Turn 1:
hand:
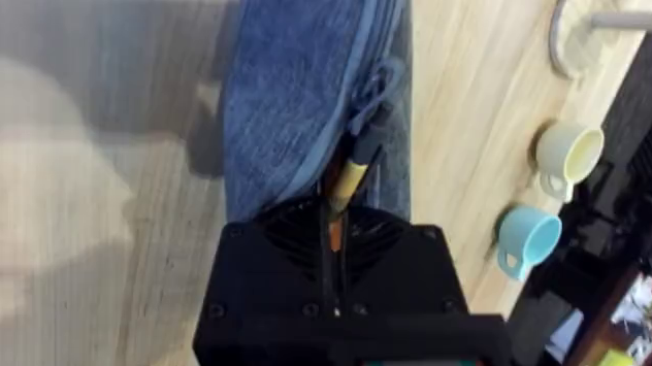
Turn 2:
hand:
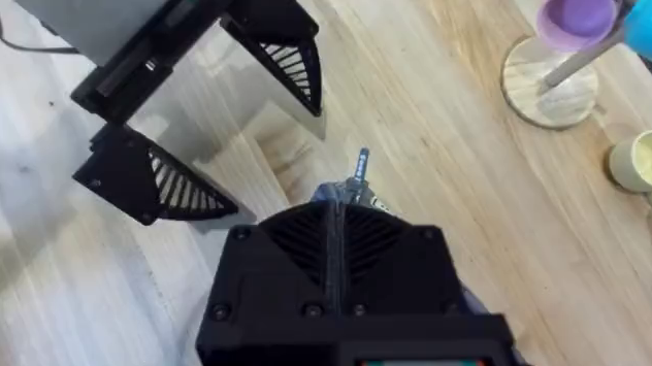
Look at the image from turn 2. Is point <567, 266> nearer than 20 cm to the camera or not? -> Nope
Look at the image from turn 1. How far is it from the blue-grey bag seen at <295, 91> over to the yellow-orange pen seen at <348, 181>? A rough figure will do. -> Looks like 5 cm.
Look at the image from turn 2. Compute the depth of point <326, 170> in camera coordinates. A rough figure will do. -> It's roughly 37 cm from the lens.
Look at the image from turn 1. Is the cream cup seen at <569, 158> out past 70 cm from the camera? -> Nope
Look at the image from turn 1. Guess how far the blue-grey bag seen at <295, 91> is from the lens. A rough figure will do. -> I'd estimate 17 cm.
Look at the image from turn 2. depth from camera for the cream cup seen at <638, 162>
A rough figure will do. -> 36 cm, roughly.
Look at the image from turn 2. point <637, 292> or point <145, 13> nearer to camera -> The nearer one is point <145, 13>.
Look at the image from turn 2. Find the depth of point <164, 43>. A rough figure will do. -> About 22 cm.
